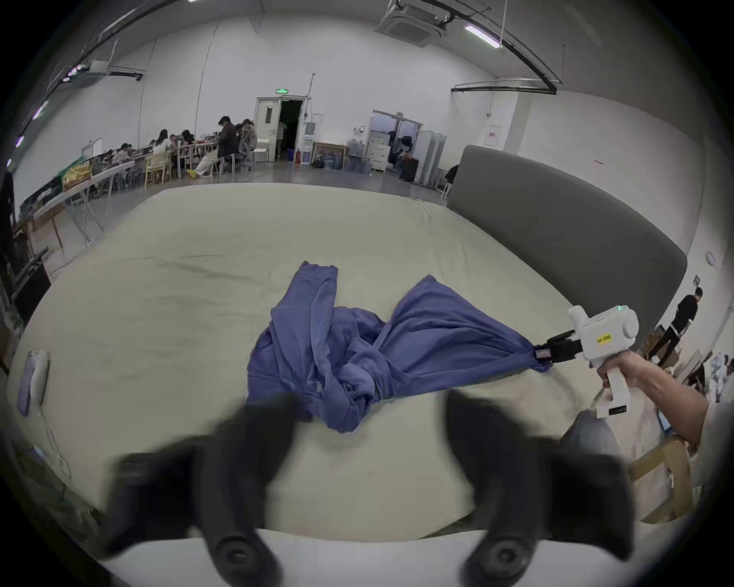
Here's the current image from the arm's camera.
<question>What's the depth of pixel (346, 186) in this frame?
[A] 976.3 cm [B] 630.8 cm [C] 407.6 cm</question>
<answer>C</answer>
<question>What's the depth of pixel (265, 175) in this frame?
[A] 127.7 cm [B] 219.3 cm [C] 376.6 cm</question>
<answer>C</answer>
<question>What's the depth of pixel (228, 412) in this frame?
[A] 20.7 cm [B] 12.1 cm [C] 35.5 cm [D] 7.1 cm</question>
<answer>A</answer>
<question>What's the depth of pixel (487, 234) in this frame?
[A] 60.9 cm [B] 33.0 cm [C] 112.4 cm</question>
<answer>C</answer>
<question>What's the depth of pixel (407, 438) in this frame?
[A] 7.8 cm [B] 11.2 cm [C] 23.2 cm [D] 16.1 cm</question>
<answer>C</answer>
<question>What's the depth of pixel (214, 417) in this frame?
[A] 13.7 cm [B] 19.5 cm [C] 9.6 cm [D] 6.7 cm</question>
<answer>B</answer>
